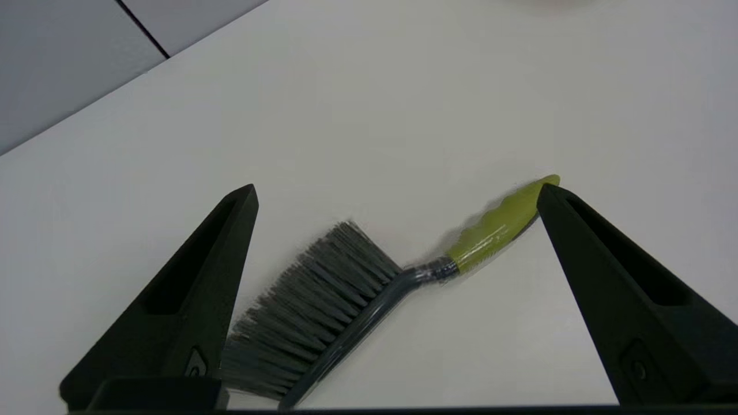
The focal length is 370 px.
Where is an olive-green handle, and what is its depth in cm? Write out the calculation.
Location: (503, 222)
Opposite edges: (496, 208), (517, 234)
Size in pixels = sqrt((517 - 496)^2 + (234 - 208)^2) = 33 px
Physical size: about 2.6 cm
Distance from the camera = focal length * physical size / size in pixels = 370 * 2.6 / 33 = 29.2 cm
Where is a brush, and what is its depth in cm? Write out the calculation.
Location: (334, 294)
Opposite edges: (347, 221), (404, 297)
Size in pixels = sqrt((404 - 347)^2 + (297 - 221)^2) = 95 px
Physical size: about 7.1 cm
Distance from the camera = focal length * physical size / size in pixels = 370 * 7.1 / 95 = 27.7 cm
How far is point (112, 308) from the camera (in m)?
0.310
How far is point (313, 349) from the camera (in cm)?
25.0
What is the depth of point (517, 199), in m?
0.291
